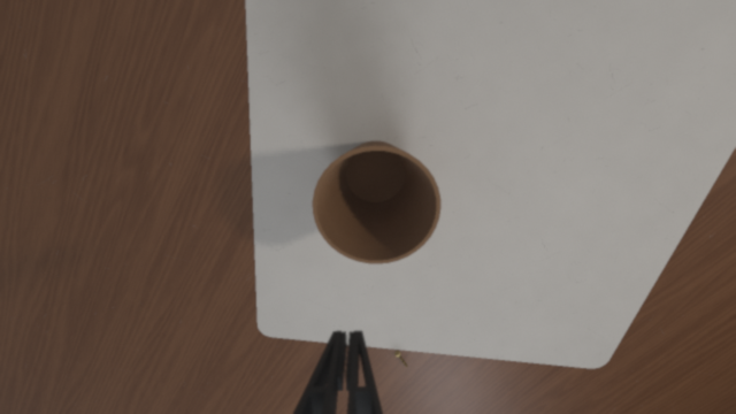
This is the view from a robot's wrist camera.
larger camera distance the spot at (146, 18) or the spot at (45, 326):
the spot at (45, 326)
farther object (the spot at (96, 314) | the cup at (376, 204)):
the spot at (96, 314)
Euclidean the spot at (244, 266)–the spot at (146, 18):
0.235 metres
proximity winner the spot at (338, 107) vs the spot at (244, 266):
the spot at (338, 107)
